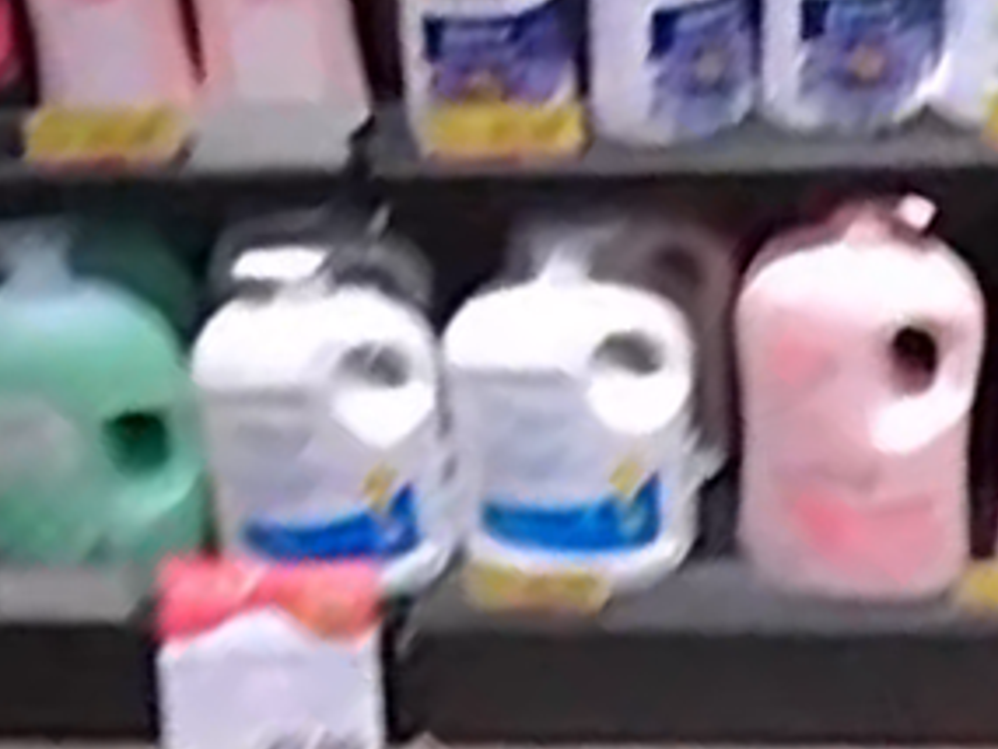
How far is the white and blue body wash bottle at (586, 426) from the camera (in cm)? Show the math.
Edges: (562, 262), (562, 576)
Actual size ≈ 20.7 cm
Size in the image = 576 − 262 = 314 px
Focal length ≈ 2470 px
Depth = focal length × actual size ÷ size in the image = 2470 × 20.7 ÷ 314 = 162.8 cm
